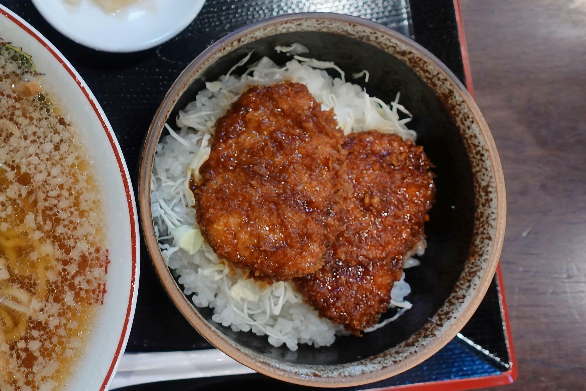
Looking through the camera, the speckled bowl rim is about 234 mm away.
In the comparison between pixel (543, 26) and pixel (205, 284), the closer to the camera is pixel (205, 284).
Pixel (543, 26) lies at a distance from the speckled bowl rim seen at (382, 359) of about 198 mm.
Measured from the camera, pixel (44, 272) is 217 mm away.
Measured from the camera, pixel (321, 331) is 254 mm away.
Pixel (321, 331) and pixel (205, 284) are 54 mm apart.
